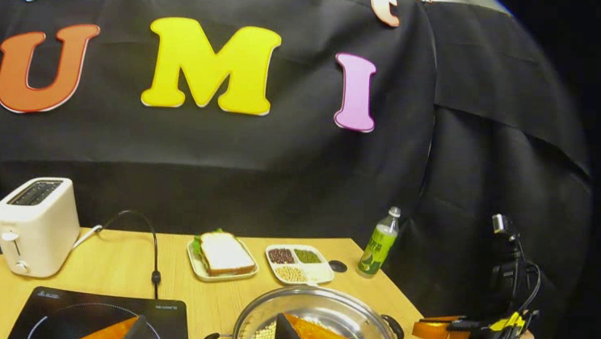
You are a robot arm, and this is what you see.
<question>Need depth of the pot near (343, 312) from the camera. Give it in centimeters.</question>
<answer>40.7 centimeters</answer>
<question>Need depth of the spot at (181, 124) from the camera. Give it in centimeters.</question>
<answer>64.3 centimeters</answer>
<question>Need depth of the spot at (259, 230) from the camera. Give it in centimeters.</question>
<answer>83.7 centimeters</answer>
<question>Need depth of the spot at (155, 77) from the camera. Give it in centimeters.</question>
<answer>57.9 centimeters</answer>
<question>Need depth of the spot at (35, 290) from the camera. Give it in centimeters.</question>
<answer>19.5 centimeters</answer>
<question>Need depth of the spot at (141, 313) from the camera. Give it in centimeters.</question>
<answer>26.8 centimeters</answer>
